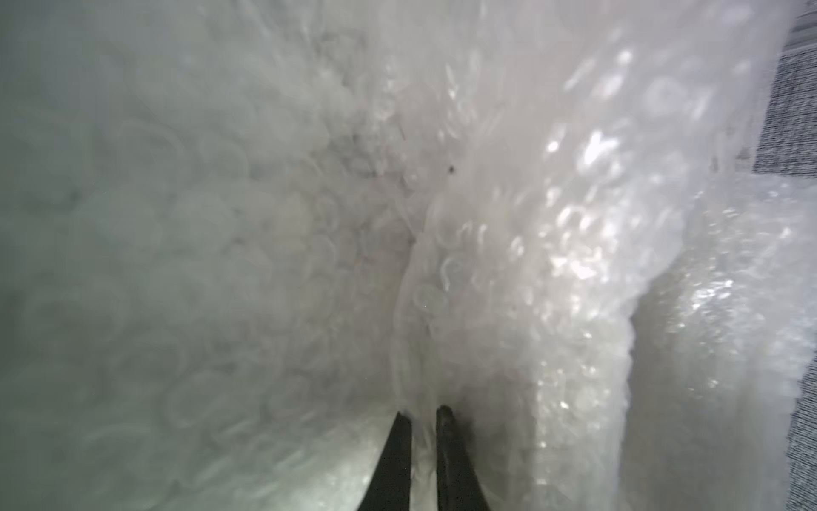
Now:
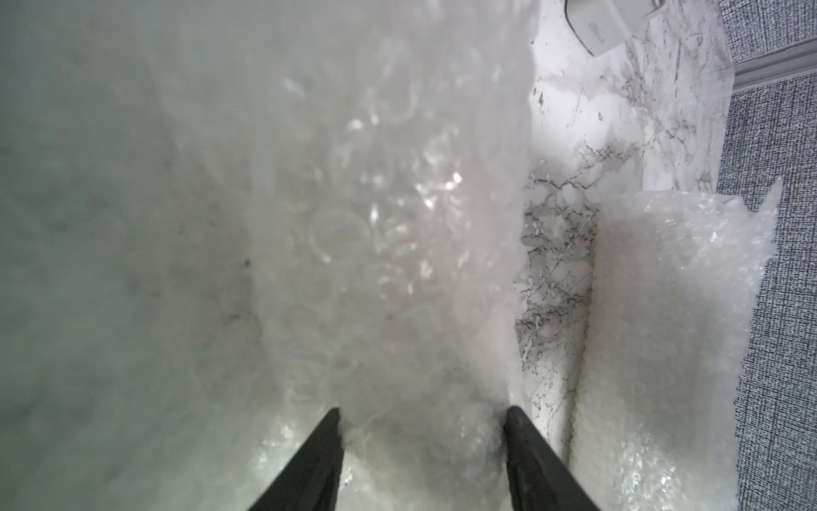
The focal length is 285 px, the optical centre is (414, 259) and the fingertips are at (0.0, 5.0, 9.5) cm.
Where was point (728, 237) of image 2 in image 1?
[802, 233]
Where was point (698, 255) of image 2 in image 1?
[763, 255]
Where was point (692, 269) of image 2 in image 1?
[754, 272]
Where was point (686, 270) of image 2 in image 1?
[745, 273]
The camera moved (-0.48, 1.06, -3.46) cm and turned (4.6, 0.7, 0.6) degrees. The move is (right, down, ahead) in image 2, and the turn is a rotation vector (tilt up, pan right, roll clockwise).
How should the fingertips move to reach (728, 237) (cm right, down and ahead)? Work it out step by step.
In image 1: (802, 233)
Lens distortion: small
Corrected for the turn = (802, 233) rotated by (-4.6, -0.7, -0.6) degrees = (790, 252)
Disparity in x = 790 - 728 = 62 px
Pixels from centre = 790 - 414 = 376 px
Depth = (focal length · move right - pixels from centre · move ahead) / disparity = (285 · (-0.48) - 376 · (-3.46)) / 62 = (-136.8 - (-1300.96)) / 62 = 1164.16 / 62 = 18.8 cm
Right of the camera = (x - centre x) · depth / focal length = (728 - 414) · 18.8 / 285 = 20.7 cm
Down from the camera = (y - centre y) · depth / focal length = (237 - 259) · 18.8 / 285 = -1.5 cm
Offset = (right, down, depth) - fingertips = (20.7, -1.5, 18.8) - (0.0, 5.0, 9.5) = (20.7, -6.5, 9.3) cm
Between the fingers? no
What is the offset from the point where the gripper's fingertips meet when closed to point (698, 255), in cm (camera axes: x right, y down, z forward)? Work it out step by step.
In image 1: (763, 255)
Lens distortion: small
Corrected for the turn = (763, 255) rotated by (-4.6, -0.7, -0.6) degrees = (755, 274)
Disparity in x = 755 - 698 = 57 px
Pixels from centre = 755 - 414 = 341 px
Depth = (focal length · move right - pixels from centre · move ahead) / disparity = (285 · (-0.48) - 341 · (-3.46)) / 57 = (-136.8 - (-1179.86)) / 57 = 1043.06 / 57 = 18.3 cm
Right of the camera = (x - centre x) · depth / focal length = (698 - 414) · 18.3 / 285 = 18.2 cm
Down from the camera = (y - centre y) · depth / focal length = (255 - 259) · 18.3 / 285 = -0.3 cm
Offset = (right, down, depth) - fingertips = (18.2, -0.3, 18.3) - (0.0, 5.0, 9.5) = (18.2, -5.3, 8.8) cm
Between the fingers? no
